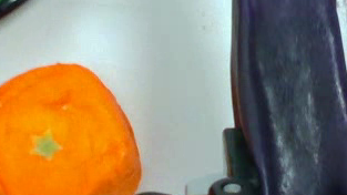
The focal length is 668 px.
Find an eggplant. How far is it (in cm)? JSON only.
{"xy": [294, 75], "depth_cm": 17.1}
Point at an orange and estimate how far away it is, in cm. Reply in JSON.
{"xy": [56, 149], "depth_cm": 22.5}
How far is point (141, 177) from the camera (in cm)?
26.8
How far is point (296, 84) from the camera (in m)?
0.171
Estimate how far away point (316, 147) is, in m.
0.166
